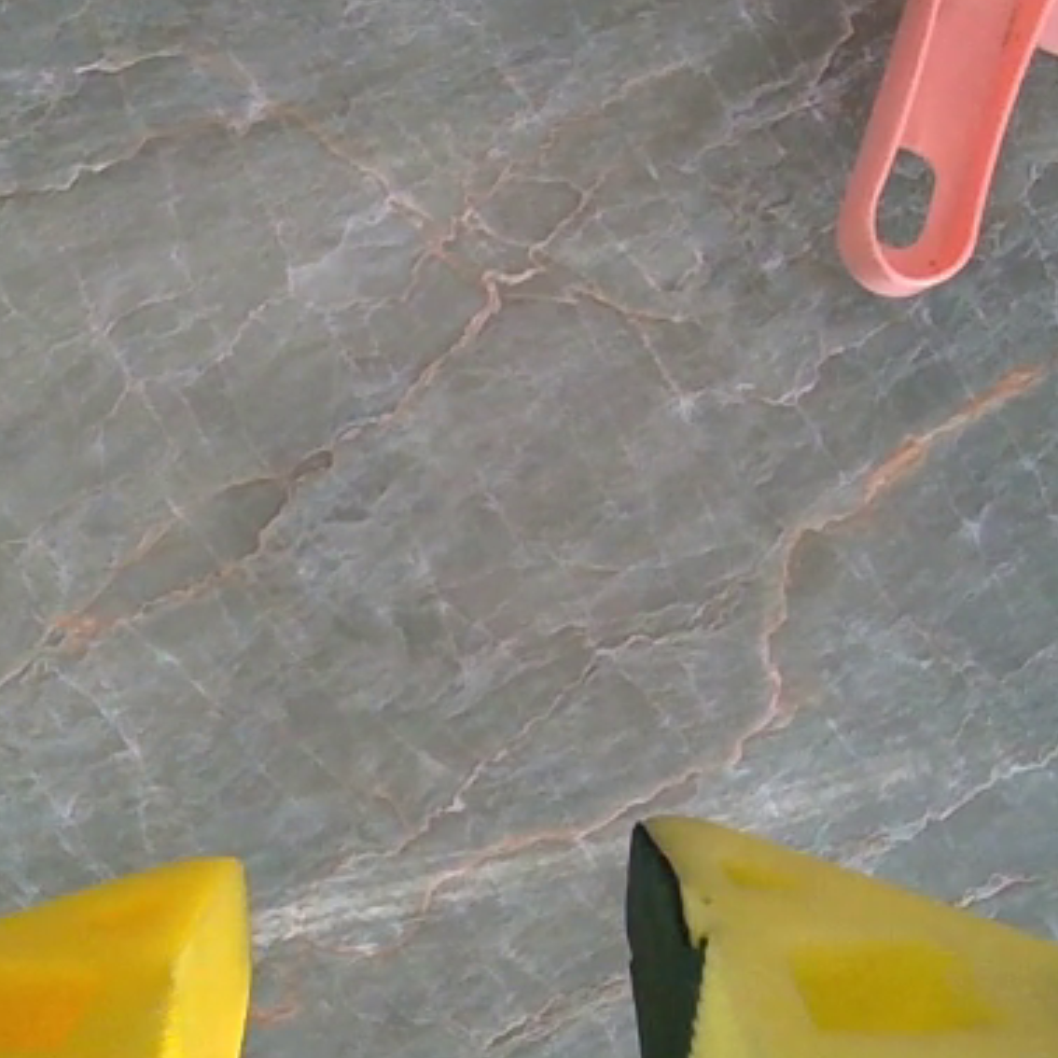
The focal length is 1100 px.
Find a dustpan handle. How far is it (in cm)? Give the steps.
Pixel: (969, 34)
Opposite edges: (877, 102), (1001, 140)
Span in the image = √((1001 - 877)² + (140 - 102)²) = 130 px
Physical span ≈ 2.5 cm
Distance = focal length × physical span / span in the image = 1100 × 2.5 / 130 = 21.2 cm
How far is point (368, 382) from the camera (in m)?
0.253
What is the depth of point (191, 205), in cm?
24.7
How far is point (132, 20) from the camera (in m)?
0.244
